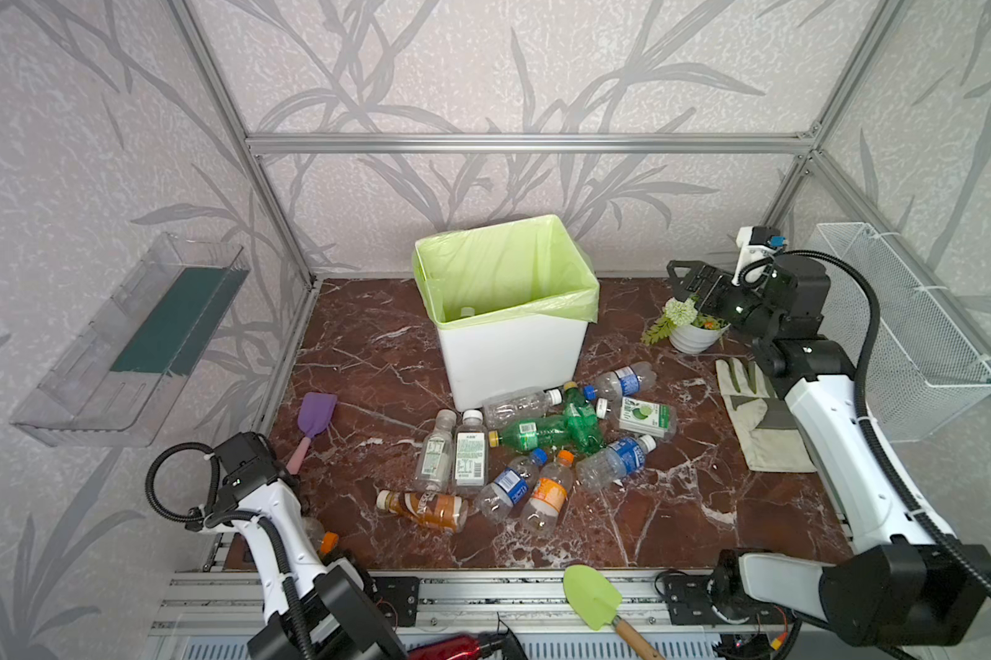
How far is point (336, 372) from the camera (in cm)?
105.0
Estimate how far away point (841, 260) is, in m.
0.62
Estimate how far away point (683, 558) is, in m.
0.80
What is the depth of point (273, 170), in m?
1.03
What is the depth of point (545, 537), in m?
0.82
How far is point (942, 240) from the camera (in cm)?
72.2
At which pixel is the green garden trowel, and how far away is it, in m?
(596, 598), 0.755 m
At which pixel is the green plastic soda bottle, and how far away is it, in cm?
(527, 434), 88.8 cm
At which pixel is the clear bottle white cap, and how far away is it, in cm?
(508, 407), 93.3 cm
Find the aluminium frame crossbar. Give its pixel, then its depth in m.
(766, 143), 0.976 m
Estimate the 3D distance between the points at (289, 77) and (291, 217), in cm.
34.4
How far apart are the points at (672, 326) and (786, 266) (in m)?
0.42
